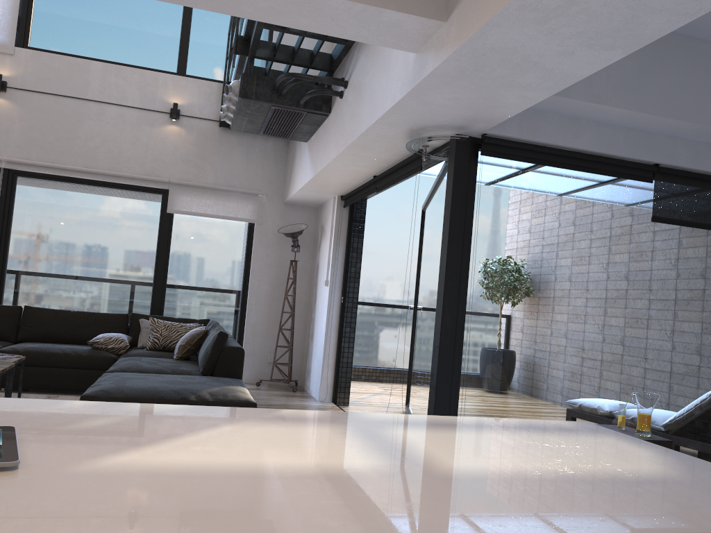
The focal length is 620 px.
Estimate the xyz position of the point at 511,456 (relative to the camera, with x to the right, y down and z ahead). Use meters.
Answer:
(0.31, 0.36, 1.23)

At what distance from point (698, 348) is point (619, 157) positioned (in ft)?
4.70

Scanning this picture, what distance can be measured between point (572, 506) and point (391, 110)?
274cm

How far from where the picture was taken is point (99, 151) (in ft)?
21.3

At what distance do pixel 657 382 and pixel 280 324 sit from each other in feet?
12.7

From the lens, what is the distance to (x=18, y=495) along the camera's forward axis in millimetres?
767

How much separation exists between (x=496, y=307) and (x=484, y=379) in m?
0.45

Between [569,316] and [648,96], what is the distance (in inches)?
54.5

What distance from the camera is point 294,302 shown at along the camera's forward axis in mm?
6688

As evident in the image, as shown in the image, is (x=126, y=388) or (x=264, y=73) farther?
(x=264, y=73)

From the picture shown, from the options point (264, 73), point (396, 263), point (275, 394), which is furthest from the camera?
point (396, 263)

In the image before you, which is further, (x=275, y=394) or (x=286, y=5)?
(x=275, y=394)

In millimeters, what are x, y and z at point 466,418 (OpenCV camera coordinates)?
(292, 376, 1621)

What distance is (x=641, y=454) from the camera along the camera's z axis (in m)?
1.35

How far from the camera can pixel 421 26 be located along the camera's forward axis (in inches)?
106

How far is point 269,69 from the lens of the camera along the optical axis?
4991mm

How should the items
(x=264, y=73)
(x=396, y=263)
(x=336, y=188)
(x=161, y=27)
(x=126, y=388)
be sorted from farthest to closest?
(x=396, y=263), (x=161, y=27), (x=336, y=188), (x=264, y=73), (x=126, y=388)

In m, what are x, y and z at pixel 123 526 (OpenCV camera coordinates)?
(-0.26, 0.28, 0.70)

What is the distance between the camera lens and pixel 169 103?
6.69m

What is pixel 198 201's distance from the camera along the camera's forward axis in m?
6.75

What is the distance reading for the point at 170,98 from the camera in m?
6.70

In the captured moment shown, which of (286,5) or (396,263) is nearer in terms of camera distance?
(286,5)

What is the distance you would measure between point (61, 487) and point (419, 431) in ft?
2.62
